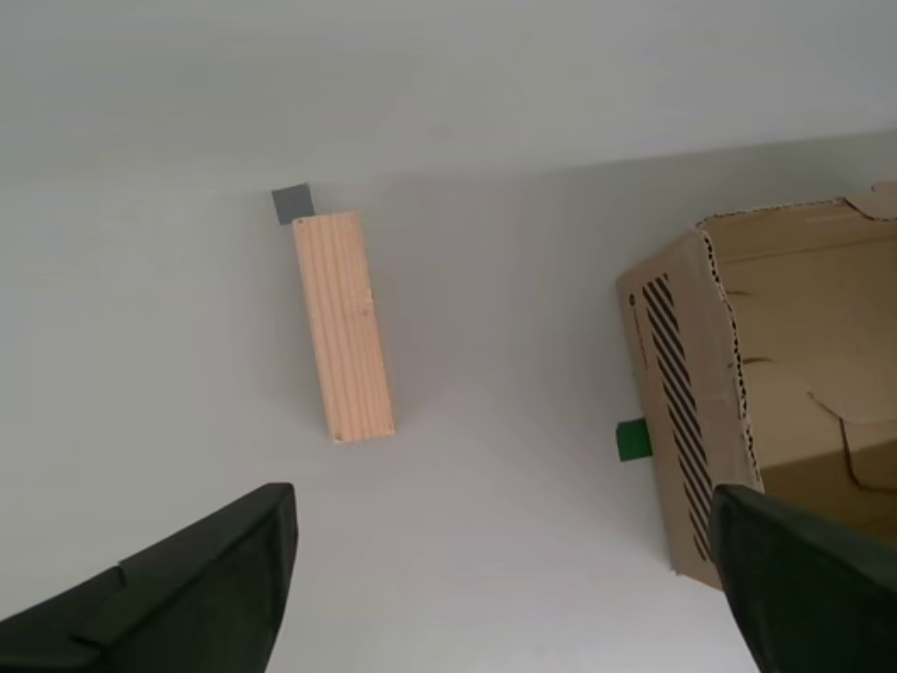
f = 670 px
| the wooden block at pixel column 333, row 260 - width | 34 mm |
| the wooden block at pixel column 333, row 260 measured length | 121 mm |
